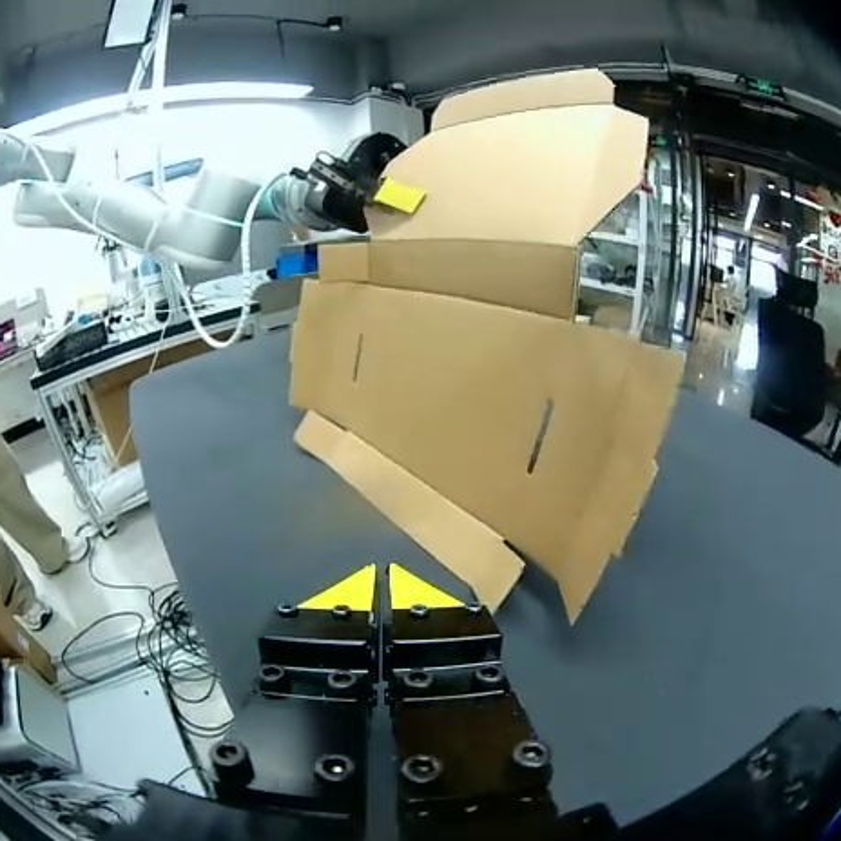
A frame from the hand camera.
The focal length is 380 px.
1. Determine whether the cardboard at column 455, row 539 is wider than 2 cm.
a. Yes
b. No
a
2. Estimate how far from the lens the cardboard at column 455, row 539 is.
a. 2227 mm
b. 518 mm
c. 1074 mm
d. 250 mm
d
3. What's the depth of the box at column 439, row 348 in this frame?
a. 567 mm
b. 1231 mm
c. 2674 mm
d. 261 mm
d
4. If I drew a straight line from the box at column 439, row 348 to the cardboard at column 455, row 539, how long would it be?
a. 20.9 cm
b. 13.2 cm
b
